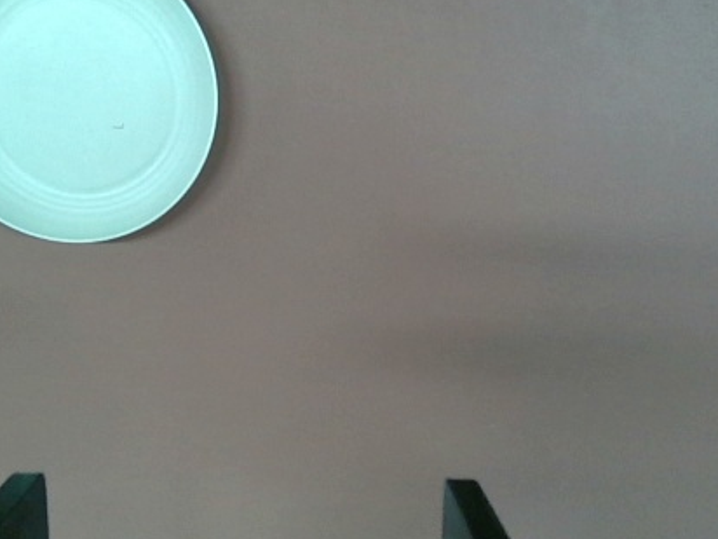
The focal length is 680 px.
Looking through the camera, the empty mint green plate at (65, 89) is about 0.500 metres away.
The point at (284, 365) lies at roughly 0.584 metres from the camera.
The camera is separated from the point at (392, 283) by 0.572 metres.
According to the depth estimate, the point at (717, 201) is 0.579 metres from the camera.
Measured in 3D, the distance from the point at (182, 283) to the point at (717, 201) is 0.447 metres.
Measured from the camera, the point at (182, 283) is 0.555 metres away.
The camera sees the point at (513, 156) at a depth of 0.552 metres.
